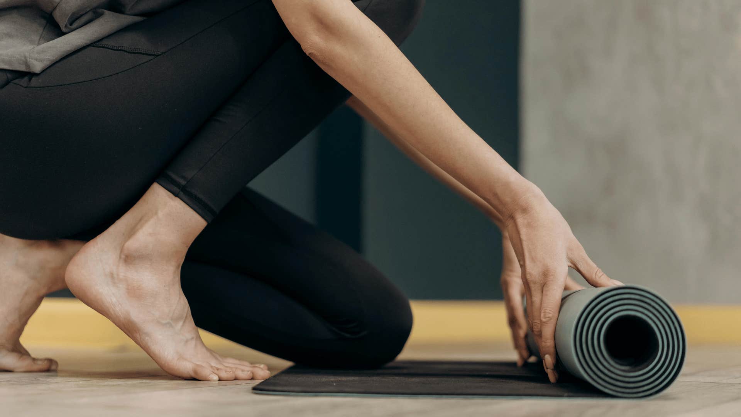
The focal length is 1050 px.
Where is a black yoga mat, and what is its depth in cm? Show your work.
Location: (427, 381)
Endpoints: (259, 384), (608, 396)
Apparent size = √((608 - 259)² + (396 - 384)²) = 349 px
Real size ≈ 40.3 cm
Depth = focal length × real size / apparent size = 1050 × 40.3 / 349 = 121.2 cm
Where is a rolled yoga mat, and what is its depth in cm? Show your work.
Location: (585, 351)
Endpoints: (256, 392), (683, 336)
Apparent size = √((683 - 256)² + (392 - 336)²) = 431 px
Real size ≈ 45.4 cm
Depth = focal length × real size / apparent size = 1050 × 45.4 / 431 = 110.6 cm
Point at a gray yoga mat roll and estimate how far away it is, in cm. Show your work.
Location: (620, 340)
Endpoints: (529, 334), (683, 359)
Apparent size = √((683 - 529)² + (359 - 334)²) = 156 px
Real size ≈ 16.2 cm
Depth = focal length × real size / apparent size = 1050 × 16.2 / 156 = 109.0 cm
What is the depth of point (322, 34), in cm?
119.5
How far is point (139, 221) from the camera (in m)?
1.28
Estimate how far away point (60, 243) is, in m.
1.36
